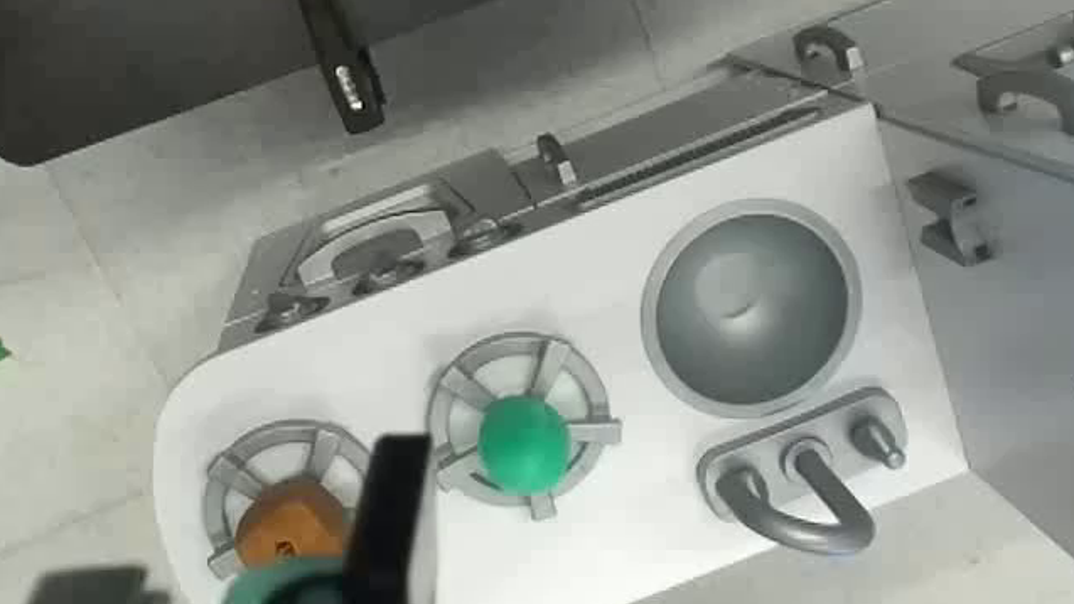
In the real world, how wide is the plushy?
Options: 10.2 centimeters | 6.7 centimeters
6.7 centimeters
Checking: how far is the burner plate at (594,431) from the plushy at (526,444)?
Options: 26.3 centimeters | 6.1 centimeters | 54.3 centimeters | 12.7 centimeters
6.1 centimeters
